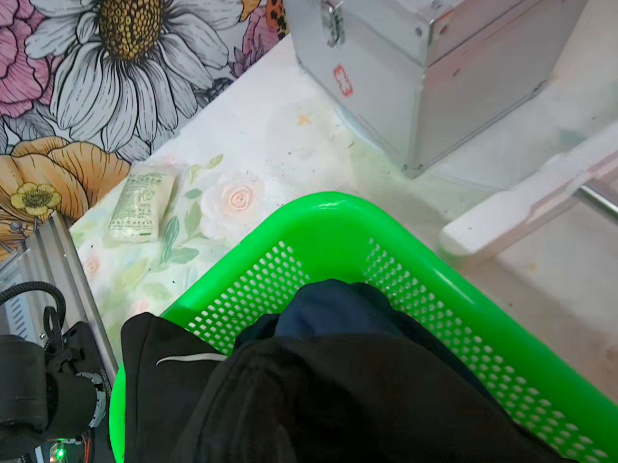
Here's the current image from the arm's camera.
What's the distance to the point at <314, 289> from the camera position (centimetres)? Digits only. 25.6
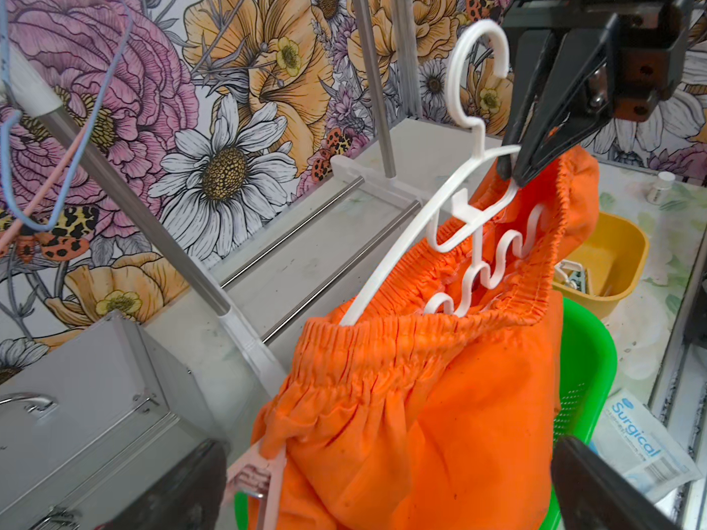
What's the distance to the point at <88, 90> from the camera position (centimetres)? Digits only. 52.7
